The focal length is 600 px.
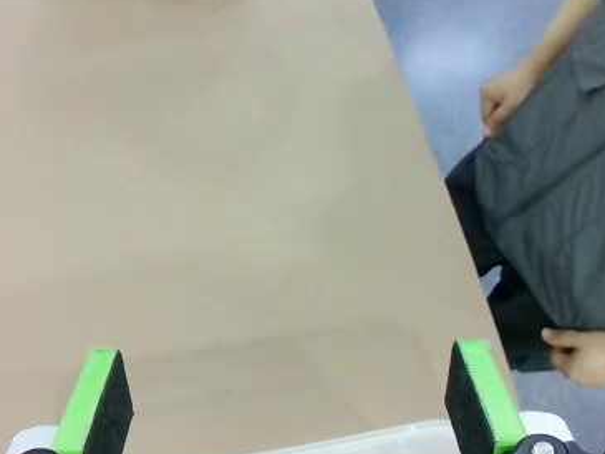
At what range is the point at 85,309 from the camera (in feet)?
1.72

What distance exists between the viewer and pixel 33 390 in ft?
1.59

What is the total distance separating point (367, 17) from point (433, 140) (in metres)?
1.08

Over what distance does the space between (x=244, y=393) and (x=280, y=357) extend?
4.6 centimetres

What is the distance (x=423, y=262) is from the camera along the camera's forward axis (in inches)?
22.94

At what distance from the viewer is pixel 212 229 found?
574mm

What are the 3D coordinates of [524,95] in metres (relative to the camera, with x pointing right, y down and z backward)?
(0.301, -0.174, -0.767)

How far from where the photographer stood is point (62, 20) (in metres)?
0.67

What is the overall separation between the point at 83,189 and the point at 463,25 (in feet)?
5.70

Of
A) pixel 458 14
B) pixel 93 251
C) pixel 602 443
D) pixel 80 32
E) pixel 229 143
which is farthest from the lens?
pixel 458 14

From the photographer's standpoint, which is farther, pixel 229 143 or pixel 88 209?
pixel 229 143

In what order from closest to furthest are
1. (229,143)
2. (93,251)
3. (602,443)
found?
(93,251) < (229,143) < (602,443)

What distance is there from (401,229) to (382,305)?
8.3 centimetres

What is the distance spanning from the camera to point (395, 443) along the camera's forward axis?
41.0 centimetres

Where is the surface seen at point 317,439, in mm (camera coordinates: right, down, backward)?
(14, 183, -500)

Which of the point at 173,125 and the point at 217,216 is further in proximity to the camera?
the point at 173,125

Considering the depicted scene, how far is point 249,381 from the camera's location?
0.52 m

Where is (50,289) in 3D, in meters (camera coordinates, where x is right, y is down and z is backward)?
(-0.233, 0.060, -0.527)

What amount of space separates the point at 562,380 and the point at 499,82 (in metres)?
1.02

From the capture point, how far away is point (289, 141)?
626mm

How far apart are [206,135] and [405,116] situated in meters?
0.22

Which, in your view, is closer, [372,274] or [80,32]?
[372,274]

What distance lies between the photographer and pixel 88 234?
0.56 meters
